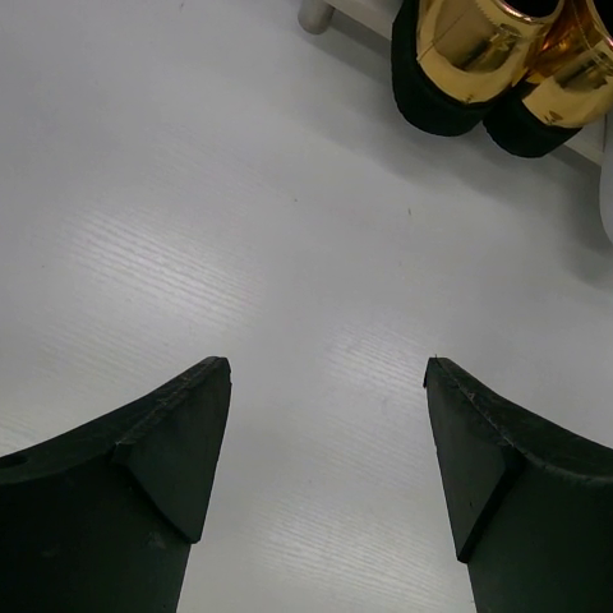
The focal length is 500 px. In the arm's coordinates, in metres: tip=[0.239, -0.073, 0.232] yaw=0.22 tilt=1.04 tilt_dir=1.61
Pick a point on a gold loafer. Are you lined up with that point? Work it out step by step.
Gold loafer: pixel (461, 51)
Spot straight below the gripper: (246, 371)
Error right in the image ≈ 0.096 m
Error up in the image ≈ 0.173 m
Image right, in the arm's axes = (cos(yaw), sin(yaw)) = (cos(0.22), sin(0.22)) = (0.976, 0.218)
Image up, in the arm's axes = (-sin(yaw), cos(yaw)) = (-0.218, 0.976)
Move = error right × image right + error up × image up = 0.096 × (0.976, 0.218) + 0.173 × (-0.218, 0.976) = (0.056, 0.190) m
Target = tip + move = (0.239, -0.073) + (0.056, 0.190) = (0.295, 0.117) m
Length of the move = √(0.056² + 0.190²) = 0.198 m
Lined up (within 0.02 m)? 0.198 ≥ 0.02, so no
